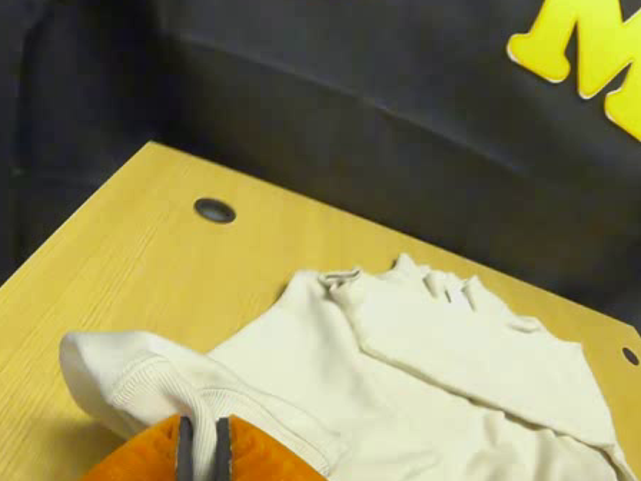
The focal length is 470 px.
(1) Pixel (414, 78) is how far from the wooden table at (43, 338) (m)?
Solution: 0.601
(2) Pixel (282, 254) is how far from pixel (47, 148) (m)?
Solution: 0.463
(3) Pixel (401, 232) is how far from pixel (150, 110) (m)?
Solution: 0.463
(4) Pixel (215, 339) is how far from pixel (105, 317) (m)?
Solution: 0.092
